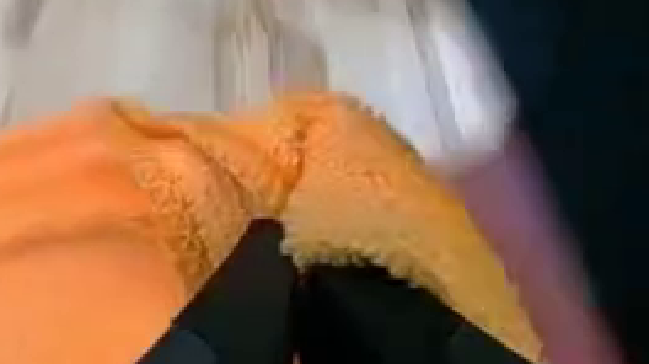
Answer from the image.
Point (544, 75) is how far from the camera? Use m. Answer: 0.096 metres
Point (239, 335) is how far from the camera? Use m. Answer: 0.072 metres
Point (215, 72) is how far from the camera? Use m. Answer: 0.325 metres
